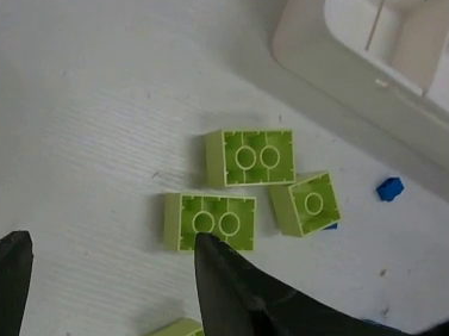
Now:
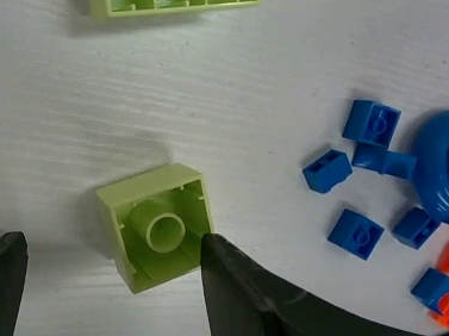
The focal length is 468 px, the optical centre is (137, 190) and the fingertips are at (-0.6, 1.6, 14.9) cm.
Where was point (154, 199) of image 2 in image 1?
out of view
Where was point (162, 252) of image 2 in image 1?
out of view
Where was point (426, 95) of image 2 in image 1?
[351, 308]
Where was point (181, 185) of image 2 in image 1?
[194, 333]
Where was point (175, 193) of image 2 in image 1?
out of view
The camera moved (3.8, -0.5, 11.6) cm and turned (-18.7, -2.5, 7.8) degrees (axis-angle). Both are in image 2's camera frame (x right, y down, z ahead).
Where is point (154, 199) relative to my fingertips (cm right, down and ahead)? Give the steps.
Match in image 1: out of view, so can't triangulate
Depth by eye ≈ 15.7 cm
Right of the camera = (x - centre x) * depth / focal length = (154 - 137) * 15.7 / 468 = 0.6 cm
Down from the camera = (y - centre y) * depth / focal length = (199 - 190) * 15.7 / 468 = 0.3 cm
Offset = (right, down, depth) - fingertips = (0.6, 0.3, 15.7) - (-0.6, 1.6, 14.9) = (1.2, -1.3, 0.8) cm
Is that point where the fingertips would close? maybe
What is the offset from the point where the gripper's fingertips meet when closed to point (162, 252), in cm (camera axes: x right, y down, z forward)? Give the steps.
Match in image 1: out of view, so can't triangulate
Depth by eye ≈ 14.8 cm
Right of the camera = (x - centre x) * depth / focal length = (162 - 137) * 14.8 / 468 = 0.8 cm
Down from the camera = (y - centre y) * depth / focal length = (252 - 190) * 14.8 / 468 = 2.0 cm
Offset = (right, down, depth) - fingertips = (0.8, 2.0, 14.8) - (-0.6, 1.6, 14.9) = (1.4, 0.4, -0.1) cm
Is that point where the fingertips would close? yes
